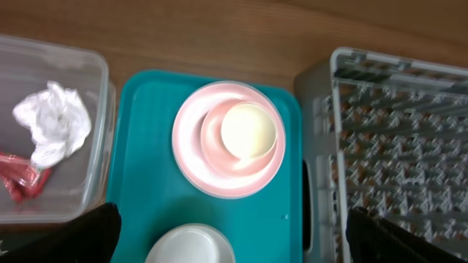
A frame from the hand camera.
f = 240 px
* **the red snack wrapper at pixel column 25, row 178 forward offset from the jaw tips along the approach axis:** 0.167 metres
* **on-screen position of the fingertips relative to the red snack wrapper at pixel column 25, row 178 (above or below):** below
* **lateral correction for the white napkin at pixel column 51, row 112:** left
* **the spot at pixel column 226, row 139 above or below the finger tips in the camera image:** above
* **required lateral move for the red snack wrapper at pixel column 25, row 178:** left
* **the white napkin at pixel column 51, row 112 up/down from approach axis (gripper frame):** 0.036 metres down
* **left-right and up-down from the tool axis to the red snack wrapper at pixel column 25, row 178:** 0.262 metres to the left; 0.110 metres down
